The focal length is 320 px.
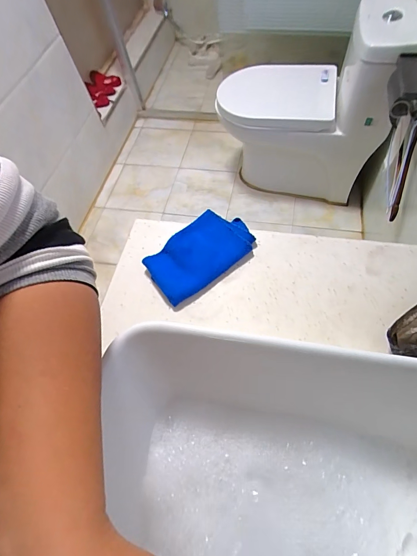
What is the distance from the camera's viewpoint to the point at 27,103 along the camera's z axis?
1116 mm

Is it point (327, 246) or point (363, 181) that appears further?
point (363, 181)

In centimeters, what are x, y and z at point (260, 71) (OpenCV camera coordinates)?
(22.0, -85.9, 131.2)

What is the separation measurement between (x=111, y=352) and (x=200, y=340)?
0.255 ft

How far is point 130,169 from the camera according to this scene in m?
1.66

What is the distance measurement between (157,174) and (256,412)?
1.53 m

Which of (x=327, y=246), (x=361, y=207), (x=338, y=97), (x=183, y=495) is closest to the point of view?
(x=183, y=495)

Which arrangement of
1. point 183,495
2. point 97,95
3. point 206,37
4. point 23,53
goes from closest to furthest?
point 183,495
point 23,53
point 97,95
point 206,37

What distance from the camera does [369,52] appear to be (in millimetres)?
865

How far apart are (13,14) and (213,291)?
3.596ft

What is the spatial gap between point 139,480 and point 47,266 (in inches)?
8.17

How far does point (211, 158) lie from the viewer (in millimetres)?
1597

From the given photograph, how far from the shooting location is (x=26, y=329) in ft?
0.69

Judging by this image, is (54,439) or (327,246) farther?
(327,246)

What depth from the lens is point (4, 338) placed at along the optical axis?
0.690ft

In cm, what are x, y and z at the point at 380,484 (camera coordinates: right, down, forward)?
(15.4, 18.3, 28.3)

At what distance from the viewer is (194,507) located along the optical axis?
0.970 ft

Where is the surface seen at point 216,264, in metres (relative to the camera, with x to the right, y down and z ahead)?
(0.012, -0.019, 0.449)

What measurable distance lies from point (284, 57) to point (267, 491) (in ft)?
6.70

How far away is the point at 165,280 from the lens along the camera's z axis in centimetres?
44.1

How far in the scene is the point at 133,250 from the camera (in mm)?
493

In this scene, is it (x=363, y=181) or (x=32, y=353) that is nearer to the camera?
(x=32, y=353)

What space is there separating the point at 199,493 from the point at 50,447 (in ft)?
0.56
